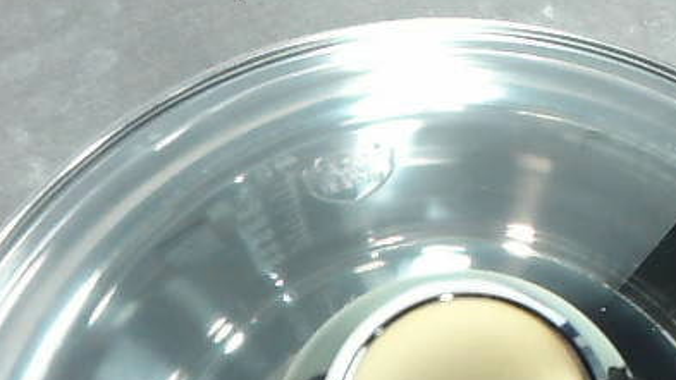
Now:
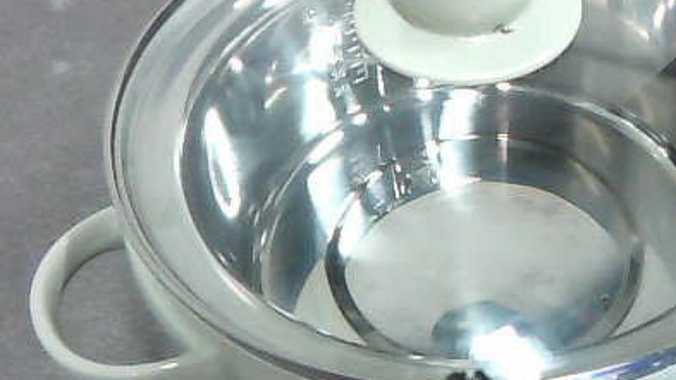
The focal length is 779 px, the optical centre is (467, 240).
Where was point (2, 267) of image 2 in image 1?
out of view
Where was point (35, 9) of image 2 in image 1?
out of view
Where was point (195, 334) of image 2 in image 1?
out of view
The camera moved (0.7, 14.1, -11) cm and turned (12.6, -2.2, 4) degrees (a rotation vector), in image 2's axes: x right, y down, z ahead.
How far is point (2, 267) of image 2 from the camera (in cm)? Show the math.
Same point in image 1: out of view, so can't triangulate
Depth ≈ 40.3 cm
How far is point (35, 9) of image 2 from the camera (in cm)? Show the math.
Same point in image 1: out of view, so can't triangulate
Depth ≈ 53.7 cm
